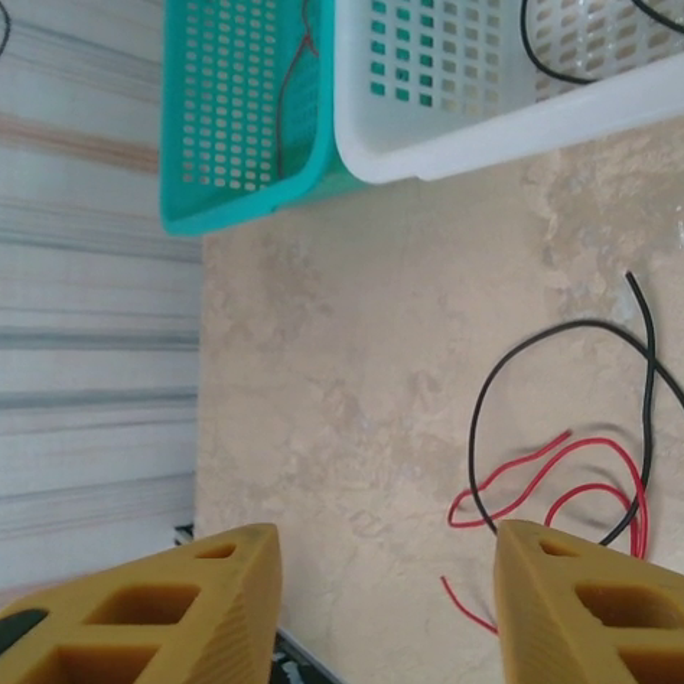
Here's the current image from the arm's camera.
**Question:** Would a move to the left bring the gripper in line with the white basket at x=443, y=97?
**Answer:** No

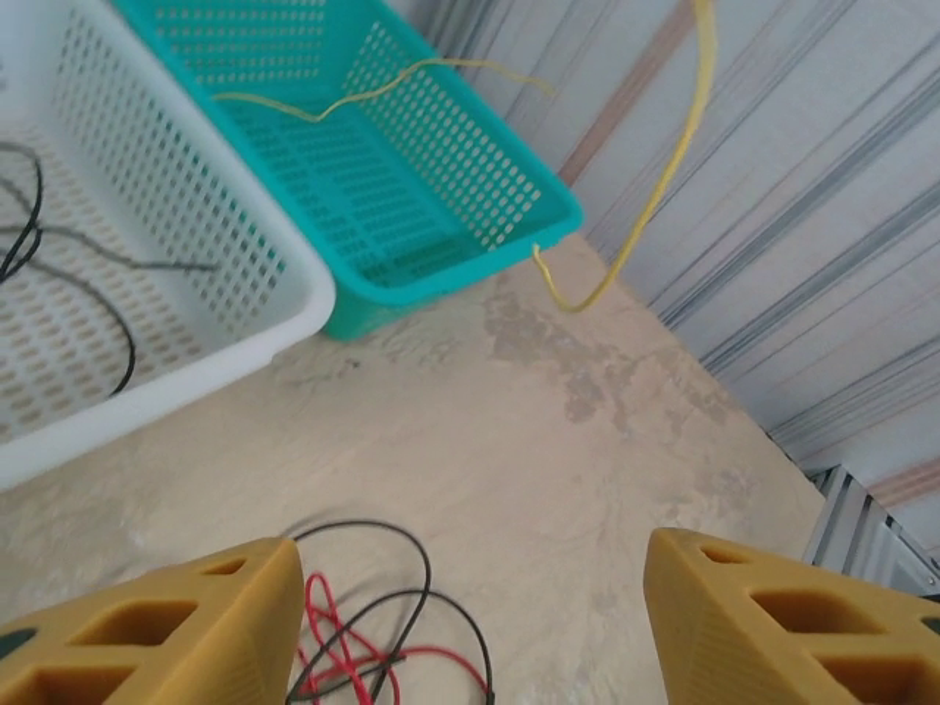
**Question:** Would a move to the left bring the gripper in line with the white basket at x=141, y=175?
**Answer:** Yes

